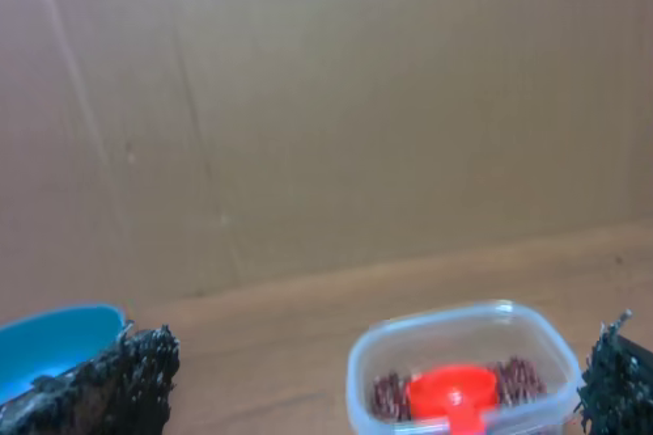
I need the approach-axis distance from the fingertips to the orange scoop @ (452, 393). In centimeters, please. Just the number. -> 15.8
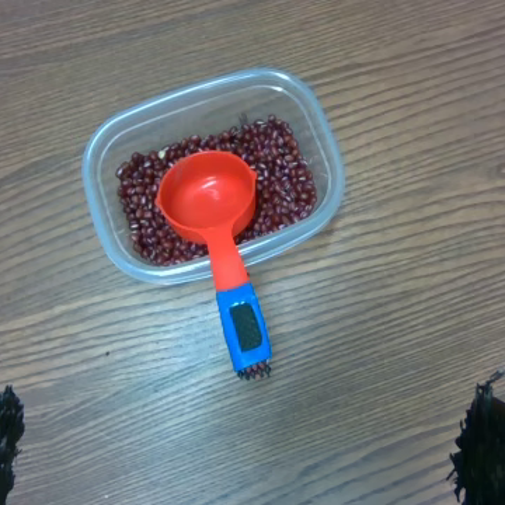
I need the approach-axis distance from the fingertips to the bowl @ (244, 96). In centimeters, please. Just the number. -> 25.0
